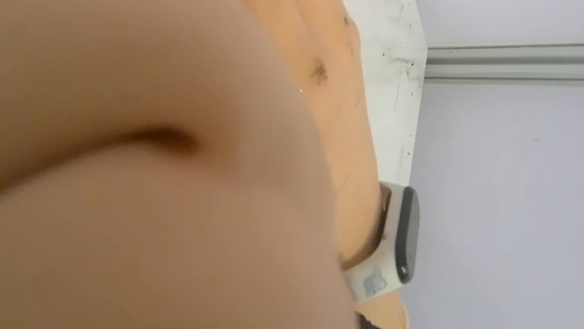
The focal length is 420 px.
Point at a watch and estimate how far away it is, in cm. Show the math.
Location: (381, 272)
Endpoints: (368, 299), (413, 189)
Apparent size = sqrt((413 - 368)^2 + (299 - 189)^2) = 119 px
Actual size: about 4.7 cm
Depth = focal length * actual size / apparent size = 420 * 4.7 / 119 = 16.6 cm
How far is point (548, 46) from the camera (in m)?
0.456
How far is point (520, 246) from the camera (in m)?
0.432
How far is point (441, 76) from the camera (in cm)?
51.6
